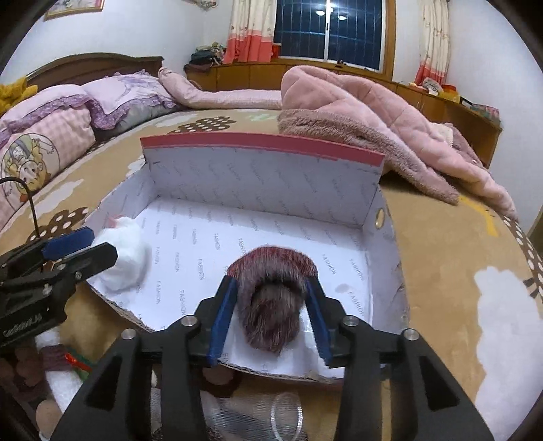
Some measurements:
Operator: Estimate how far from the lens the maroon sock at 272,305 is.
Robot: 9.9cm.
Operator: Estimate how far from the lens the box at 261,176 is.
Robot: 20.6cm.
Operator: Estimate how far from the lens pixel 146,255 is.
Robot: 18.0cm.
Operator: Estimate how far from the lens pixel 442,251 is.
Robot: 18.6cm.
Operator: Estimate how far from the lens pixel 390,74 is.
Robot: 163.7cm.
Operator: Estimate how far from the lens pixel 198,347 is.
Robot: 6.4cm.
